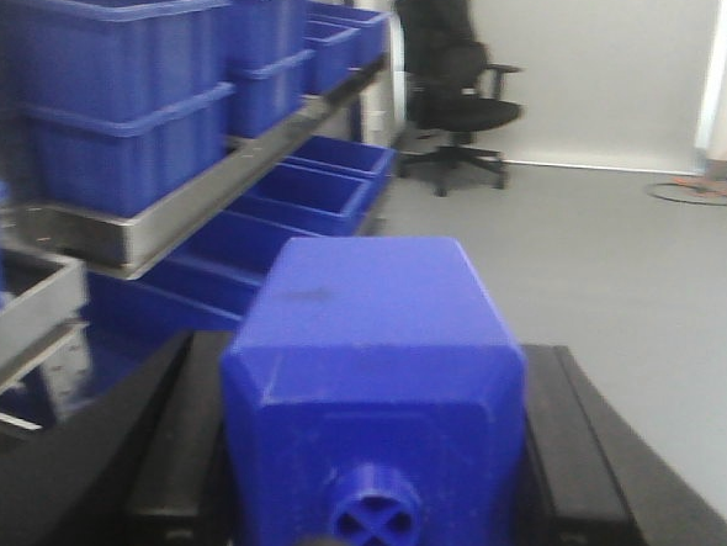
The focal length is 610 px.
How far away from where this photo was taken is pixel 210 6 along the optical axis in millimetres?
927

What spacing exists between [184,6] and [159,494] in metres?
0.938

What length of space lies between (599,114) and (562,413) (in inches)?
166.51

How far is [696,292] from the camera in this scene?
2589 mm

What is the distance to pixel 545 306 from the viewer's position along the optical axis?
2.532 m

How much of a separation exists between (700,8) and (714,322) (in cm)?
210.1

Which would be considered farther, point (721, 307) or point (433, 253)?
point (721, 307)

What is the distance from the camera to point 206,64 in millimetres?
970

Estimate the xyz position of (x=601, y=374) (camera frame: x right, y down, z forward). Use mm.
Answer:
(817, 346, 2123)

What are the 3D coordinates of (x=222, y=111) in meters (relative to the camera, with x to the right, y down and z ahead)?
(-0.245, -0.281, 1.048)

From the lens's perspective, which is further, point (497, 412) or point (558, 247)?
point (558, 247)

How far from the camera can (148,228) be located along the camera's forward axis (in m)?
0.923

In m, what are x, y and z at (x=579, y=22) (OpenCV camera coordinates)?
(1.342, -1.556, 3.764)

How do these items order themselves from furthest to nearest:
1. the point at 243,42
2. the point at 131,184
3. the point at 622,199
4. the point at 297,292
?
the point at 622,199 → the point at 243,42 → the point at 131,184 → the point at 297,292

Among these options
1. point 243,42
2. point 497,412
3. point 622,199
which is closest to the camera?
point 497,412

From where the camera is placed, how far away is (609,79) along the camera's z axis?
382.3 centimetres

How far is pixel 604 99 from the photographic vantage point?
12.709 ft

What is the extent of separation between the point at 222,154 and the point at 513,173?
3.293m

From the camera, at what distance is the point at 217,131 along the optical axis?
1.038 meters

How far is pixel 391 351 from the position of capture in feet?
0.279

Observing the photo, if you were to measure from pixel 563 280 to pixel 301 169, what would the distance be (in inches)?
52.28

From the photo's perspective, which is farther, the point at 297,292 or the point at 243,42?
the point at 243,42

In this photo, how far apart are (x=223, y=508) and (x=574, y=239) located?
10.561 feet
